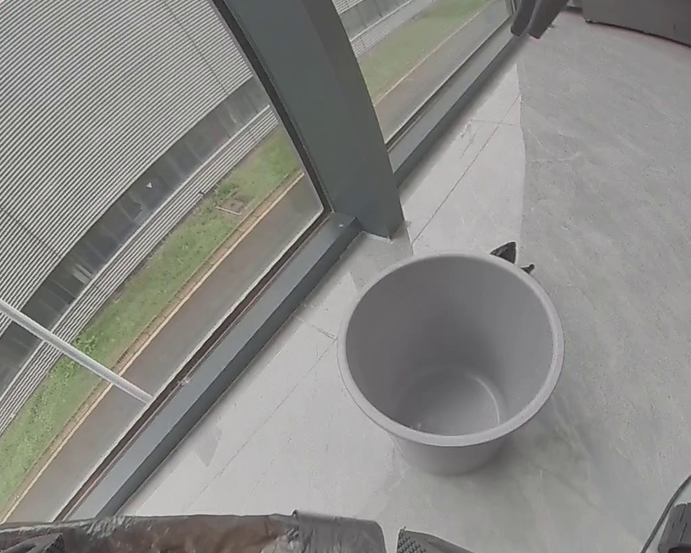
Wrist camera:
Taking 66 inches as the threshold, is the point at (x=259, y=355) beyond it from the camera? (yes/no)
No.
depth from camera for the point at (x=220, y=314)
27.1 inches.
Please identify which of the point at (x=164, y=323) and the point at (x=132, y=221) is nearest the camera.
The point at (x=132, y=221) is closer to the camera.
